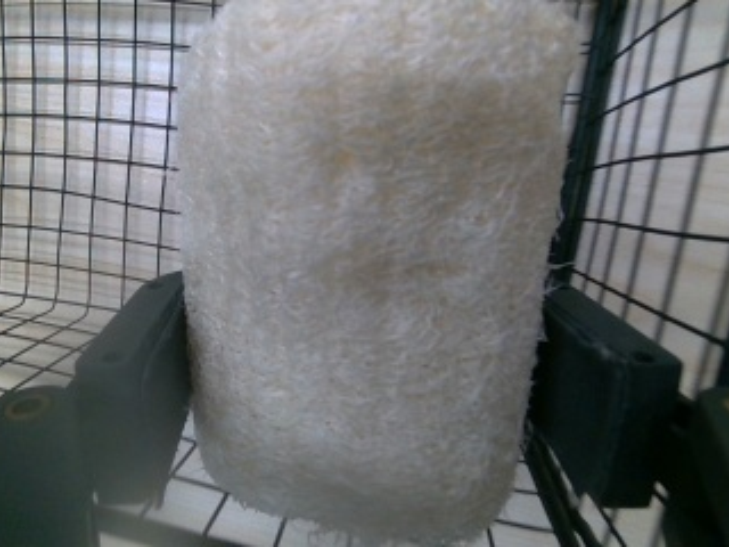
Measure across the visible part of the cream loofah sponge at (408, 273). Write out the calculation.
Physical span: about 5.2 cm
Endpoints: (183, 273), (545, 273)
Span in the image = 545 - 183 = 362 px
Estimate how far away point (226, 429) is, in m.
0.077
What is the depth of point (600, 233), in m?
0.135
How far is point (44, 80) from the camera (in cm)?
16.8
